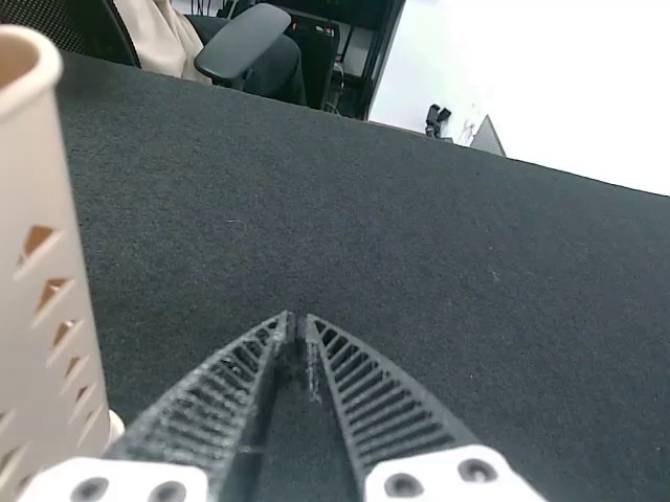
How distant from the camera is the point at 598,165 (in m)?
1.047

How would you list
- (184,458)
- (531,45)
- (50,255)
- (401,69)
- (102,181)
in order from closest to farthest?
(184,458), (50,255), (102,181), (531,45), (401,69)

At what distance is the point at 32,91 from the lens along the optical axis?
8.7cm

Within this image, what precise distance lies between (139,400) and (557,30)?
1.376 meters

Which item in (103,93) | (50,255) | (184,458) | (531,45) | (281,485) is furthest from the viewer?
(531,45)

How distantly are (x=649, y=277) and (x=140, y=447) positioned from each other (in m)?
0.440

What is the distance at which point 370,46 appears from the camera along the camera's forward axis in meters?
2.166

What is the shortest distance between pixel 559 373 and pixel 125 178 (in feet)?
1.050

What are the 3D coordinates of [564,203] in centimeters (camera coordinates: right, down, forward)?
(22.3, -3.9, 45.1)

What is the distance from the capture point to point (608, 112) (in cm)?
105.5

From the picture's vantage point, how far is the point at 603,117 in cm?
106.2

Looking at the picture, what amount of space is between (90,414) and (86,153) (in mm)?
238

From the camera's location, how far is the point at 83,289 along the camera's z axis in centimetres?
12.7

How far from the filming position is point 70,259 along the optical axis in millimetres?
117

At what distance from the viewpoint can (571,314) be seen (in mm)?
351

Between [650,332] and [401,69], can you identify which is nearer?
[650,332]

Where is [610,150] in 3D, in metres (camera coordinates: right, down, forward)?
(0.606, -0.203, 1.028)

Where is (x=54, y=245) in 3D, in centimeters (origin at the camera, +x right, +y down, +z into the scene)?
(-6.2, 0.0, 10.9)

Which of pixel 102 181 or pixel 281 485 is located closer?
pixel 281 485

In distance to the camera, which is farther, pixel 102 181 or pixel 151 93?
pixel 151 93

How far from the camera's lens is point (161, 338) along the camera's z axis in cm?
25.6

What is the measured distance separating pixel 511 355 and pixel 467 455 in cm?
24.9

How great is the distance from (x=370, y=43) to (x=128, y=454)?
2.300 metres
